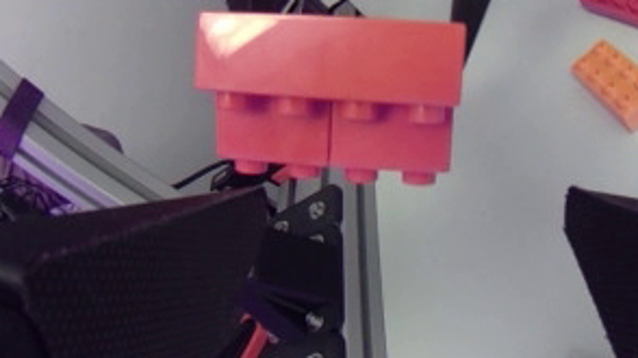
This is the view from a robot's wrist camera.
[request] Estimate the real-world distance between pixel (541,129) and pixel (502,237). Roughly is fine. Use a full sentence.
[reply] The distance of pixel (541,129) from pixel (502,237) is about 80 millimetres.
[request] Can you tell me whether pixel (502,237) or pixel (215,233) is closer to the camera? Use a full sentence.
[reply] Pixel (502,237) and pixel (215,233) differ in depth, and the closer of them is pixel (215,233).
[request] Compare the depth of pixel (252,85) and pixel (389,356); which is closer to the camera? Use a full sentence.
[reply] Checking pixel (252,85) against pixel (389,356), the one with less depth is pixel (252,85).
[request] Tell me how far into the scene pixel (541,129) sits, measured from the camera. Roughly is fine. Use a full sentence.
[reply] The camera is separated from pixel (541,129) by 307 millimetres.
[request] What's the as-the-crow-flies distance from pixel (215,233) to pixel (389,356)? Roughly is fine. Use a full sentence.
[reply] The estimated distance from pixel (389,356) to pixel (215,233) is 251 millimetres.
[request] Between pixel (109,100) and pixel (615,237), what's closest to the camera? Use a full sentence.
[reply] Looking at pixel (109,100) and pixel (615,237), the camera sits closer to pixel (615,237).
